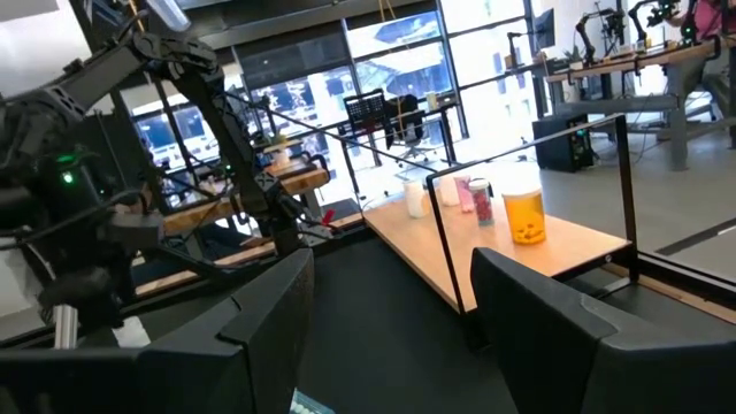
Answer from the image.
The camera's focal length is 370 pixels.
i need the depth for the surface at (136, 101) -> 3400 mm, roughly.
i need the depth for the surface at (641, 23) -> 2817 mm, roughly.
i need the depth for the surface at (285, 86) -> 4028 mm, roughly.
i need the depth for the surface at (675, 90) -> 2544 mm, roughly.
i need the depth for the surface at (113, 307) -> 452 mm, roughly.
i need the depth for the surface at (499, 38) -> 4034 mm, roughly.
